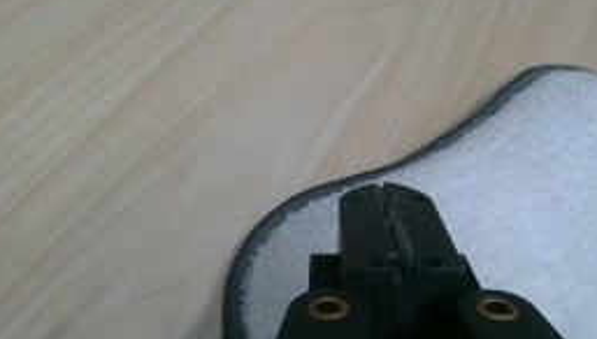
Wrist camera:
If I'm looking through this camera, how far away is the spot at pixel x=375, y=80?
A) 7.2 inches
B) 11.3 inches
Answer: A
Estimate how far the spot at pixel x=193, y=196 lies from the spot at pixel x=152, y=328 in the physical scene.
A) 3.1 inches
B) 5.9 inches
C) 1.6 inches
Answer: C
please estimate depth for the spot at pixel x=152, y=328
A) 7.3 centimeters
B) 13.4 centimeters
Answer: B
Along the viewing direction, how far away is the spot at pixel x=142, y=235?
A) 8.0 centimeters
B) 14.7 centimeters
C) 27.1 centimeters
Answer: B
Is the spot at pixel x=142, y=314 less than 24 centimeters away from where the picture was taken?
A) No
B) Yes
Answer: B
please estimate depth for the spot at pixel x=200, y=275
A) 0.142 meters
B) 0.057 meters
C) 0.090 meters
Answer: A
